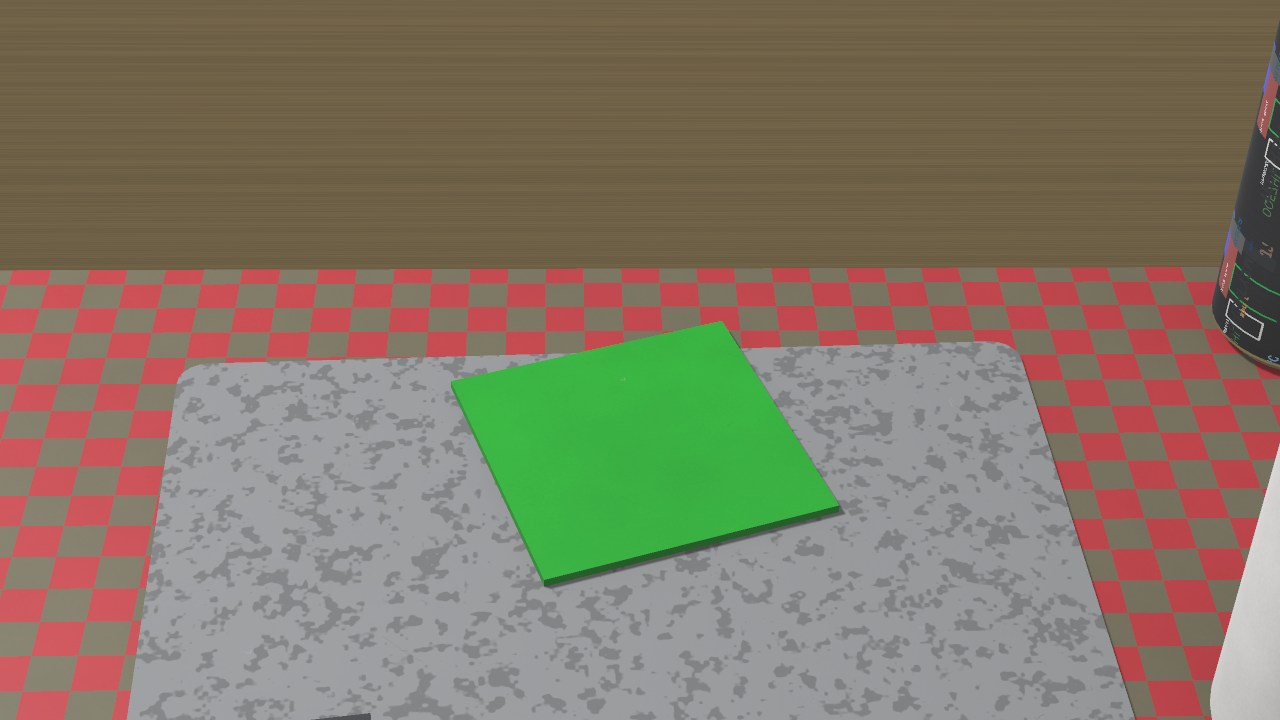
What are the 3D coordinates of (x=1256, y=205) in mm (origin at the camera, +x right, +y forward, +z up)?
(184, 646, 46)

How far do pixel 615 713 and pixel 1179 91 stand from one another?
2.124 ft

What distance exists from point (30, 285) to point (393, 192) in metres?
0.439

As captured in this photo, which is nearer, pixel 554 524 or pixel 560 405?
pixel 554 524

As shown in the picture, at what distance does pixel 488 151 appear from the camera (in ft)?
3.634

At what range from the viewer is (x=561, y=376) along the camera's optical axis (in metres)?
0.658

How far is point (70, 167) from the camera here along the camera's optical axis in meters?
1.106

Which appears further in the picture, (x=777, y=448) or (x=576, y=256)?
(x=576, y=256)

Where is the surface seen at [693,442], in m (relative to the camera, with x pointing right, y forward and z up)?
(0.016, 0.636, -0.024)

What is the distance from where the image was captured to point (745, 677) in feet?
1.868

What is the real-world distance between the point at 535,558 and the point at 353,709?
0.228 feet

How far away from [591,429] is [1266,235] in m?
0.210

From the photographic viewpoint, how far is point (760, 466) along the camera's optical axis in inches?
24.74

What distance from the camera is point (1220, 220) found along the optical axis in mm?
1150

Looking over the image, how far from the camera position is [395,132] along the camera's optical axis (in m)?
1.099

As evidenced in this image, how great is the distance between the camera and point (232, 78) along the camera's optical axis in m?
1.075
